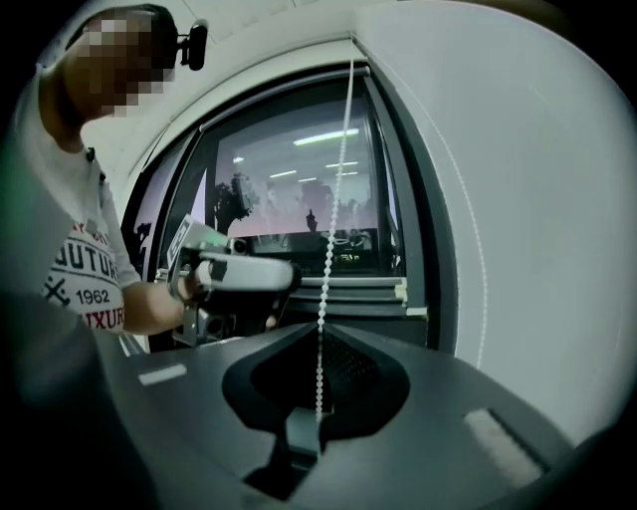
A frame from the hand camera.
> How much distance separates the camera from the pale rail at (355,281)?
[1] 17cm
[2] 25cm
2
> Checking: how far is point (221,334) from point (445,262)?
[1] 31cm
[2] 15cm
1
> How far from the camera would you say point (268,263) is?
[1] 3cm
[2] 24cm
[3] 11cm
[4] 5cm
3
